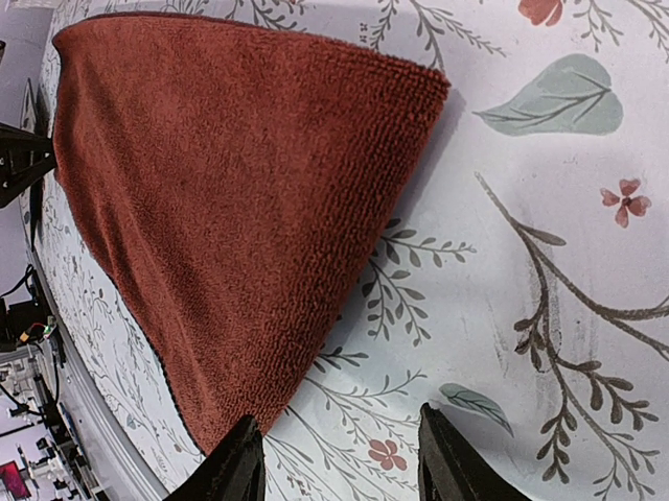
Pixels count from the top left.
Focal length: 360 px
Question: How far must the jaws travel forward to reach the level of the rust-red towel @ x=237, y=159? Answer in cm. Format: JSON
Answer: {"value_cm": 4.9}

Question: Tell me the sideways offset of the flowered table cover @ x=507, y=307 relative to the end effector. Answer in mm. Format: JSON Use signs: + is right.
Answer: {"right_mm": 40}

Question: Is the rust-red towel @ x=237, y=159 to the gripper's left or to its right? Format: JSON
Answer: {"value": "left"}

